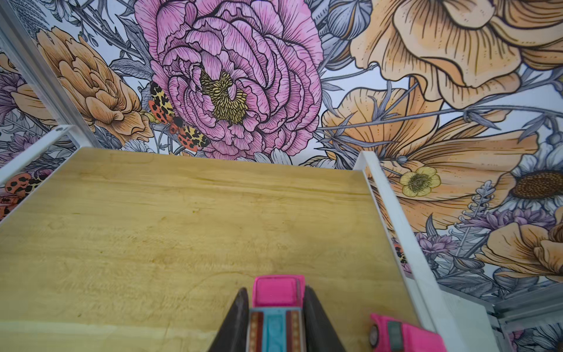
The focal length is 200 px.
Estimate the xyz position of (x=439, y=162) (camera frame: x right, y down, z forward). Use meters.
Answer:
(0.258, -0.034, 0.310)

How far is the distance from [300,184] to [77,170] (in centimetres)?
20.5

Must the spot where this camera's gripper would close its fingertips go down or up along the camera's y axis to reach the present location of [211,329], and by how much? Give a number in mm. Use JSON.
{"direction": "down", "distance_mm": 26}

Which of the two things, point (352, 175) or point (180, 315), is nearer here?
point (180, 315)

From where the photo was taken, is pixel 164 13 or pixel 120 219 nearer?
pixel 120 219

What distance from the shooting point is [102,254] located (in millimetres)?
133

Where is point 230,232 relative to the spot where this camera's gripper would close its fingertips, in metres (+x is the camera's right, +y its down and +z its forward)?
(-0.034, -0.017, 0.058)

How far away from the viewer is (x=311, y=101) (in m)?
0.319

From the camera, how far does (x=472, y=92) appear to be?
0.245m

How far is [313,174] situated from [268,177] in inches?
1.80

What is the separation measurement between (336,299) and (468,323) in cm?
53.7

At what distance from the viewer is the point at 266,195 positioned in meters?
0.179

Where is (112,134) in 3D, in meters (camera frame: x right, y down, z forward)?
(-0.474, -0.140, 0.570)

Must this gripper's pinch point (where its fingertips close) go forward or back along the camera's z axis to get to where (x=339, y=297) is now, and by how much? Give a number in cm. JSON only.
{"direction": "forward", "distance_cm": 3.5}

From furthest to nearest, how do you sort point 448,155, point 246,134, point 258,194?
point 246,134 > point 448,155 > point 258,194

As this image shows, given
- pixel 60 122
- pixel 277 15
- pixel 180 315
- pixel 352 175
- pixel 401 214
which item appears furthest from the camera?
pixel 60 122

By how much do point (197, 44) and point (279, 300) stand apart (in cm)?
37.8

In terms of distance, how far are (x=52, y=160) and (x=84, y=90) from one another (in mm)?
226

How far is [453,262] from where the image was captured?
1.444ft

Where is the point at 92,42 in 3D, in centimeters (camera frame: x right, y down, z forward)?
(-36.2, -26.5, 39.0)

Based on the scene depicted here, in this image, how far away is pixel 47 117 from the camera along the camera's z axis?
518 millimetres

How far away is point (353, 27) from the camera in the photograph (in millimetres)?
245

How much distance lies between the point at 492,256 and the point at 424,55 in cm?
40.7

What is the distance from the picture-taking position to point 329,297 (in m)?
0.128

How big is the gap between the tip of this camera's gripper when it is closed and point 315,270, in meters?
0.053

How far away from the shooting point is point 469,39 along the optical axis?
0.218 metres

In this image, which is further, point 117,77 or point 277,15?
point 117,77
